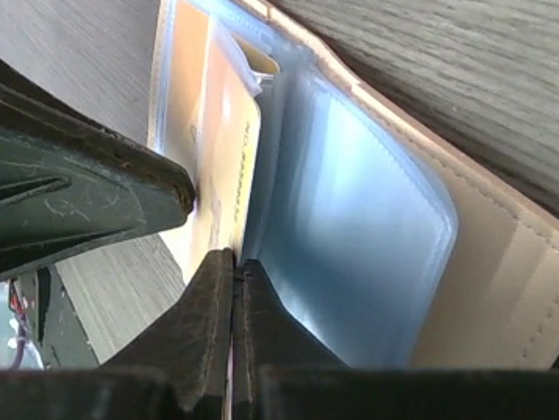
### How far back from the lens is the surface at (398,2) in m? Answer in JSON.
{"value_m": 0.121}

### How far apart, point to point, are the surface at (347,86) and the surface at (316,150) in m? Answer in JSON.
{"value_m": 0.015}

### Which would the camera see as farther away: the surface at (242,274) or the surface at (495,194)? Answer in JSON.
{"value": "surface at (242,274)"}

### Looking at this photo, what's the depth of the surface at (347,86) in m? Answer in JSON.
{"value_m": 0.131}

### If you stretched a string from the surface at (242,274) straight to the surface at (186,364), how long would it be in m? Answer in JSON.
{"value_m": 0.048}

